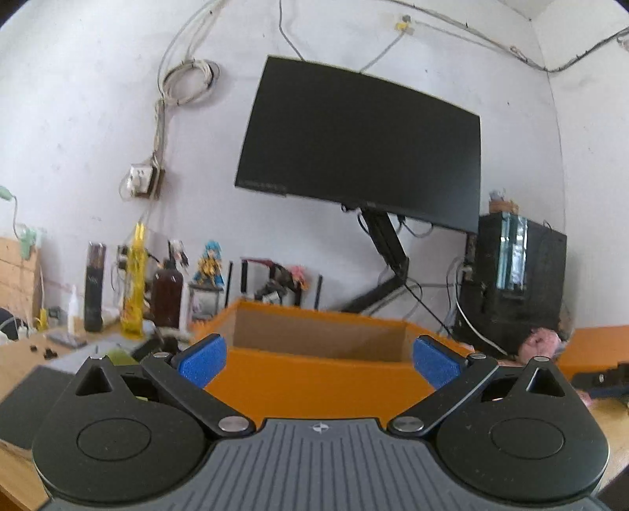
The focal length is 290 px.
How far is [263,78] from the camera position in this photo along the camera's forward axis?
1.895 ft

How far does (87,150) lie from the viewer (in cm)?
75.8

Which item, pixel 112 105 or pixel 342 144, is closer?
pixel 342 144

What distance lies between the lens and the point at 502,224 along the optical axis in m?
0.753

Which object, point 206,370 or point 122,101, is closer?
point 206,370

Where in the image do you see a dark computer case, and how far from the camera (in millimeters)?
[515,283], 780 millimeters

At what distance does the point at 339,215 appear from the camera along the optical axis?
878 mm

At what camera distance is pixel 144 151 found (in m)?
0.793

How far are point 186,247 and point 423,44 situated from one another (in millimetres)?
1202

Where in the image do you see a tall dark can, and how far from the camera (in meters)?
[94, 285], 0.429 meters

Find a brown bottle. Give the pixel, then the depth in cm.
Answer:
[167, 297], 54.6 cm

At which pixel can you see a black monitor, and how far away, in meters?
(362, 146), 0.621 meters

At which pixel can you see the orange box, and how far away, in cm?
[322, 383], 21.8 cm

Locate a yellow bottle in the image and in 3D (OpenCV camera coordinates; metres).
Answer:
[134, 285], at (-0.342, 0.030, 0.455)

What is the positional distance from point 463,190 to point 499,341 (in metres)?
0.462

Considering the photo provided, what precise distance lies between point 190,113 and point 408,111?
26.99 inches

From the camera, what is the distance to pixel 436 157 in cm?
65.0

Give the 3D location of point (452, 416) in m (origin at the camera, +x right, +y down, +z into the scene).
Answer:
(0.031, 0.036, 0.060)

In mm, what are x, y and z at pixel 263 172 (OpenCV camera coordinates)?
(-125, -203, 591)

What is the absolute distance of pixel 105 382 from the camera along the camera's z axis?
0.233ft

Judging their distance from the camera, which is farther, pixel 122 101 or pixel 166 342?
pixel 122 101

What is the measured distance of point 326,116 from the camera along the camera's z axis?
605 millimetres

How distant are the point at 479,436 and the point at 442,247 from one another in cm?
95.2
